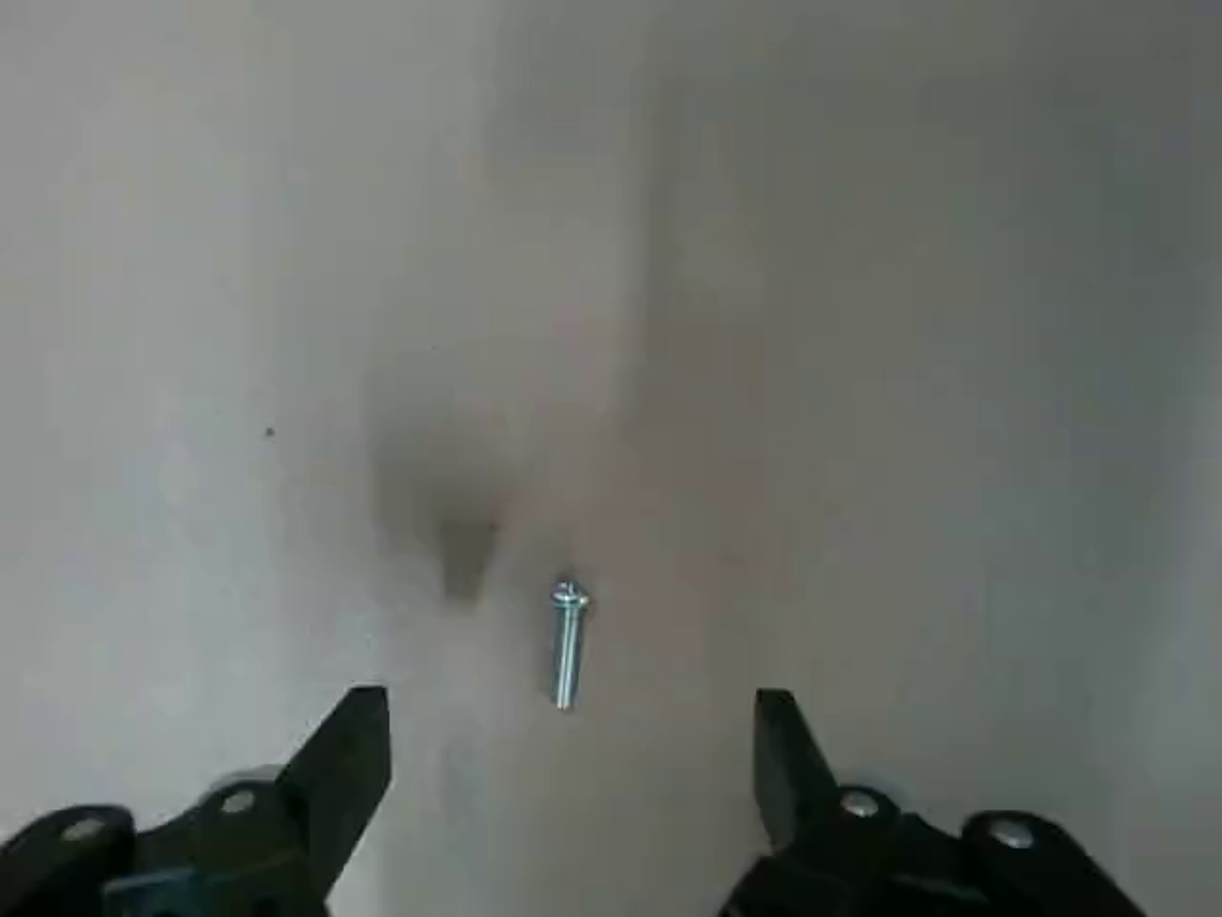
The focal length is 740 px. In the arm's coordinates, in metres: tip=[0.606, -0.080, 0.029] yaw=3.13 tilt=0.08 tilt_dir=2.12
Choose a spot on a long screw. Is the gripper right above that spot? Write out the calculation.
Long screw: pixel (568, 646)
Going straight down, the gripper lands at: (578, 648)
Offset right in the image: about -0.002 m
Offset up in the image: about 0.000 m
Image right, in the arm's axes = (cos(yaw), sin(yaw)) = (cos(3.13), sin(3.13)) = (-1.000, 0.012)
Image up, in the arm's axes = (-sin(yaw), cos(yaw)) = (-0.012, -1.000)
Move = offset right * image right + offset up * image up = -0.002 * (-1.000, 0.012) + 0.000 * (-0.012, -1.000) = (0.002, 0.000) m
New position = tip + move = (0.606, -0.080) + (0.002, 0.000) = (0.608, -0.080) m
Length of the move = sqrt(0.002^2 + 0.000^2) = 0.002 m
Lined up (within 0.02 m)? 0.002 < 0.02, so yes
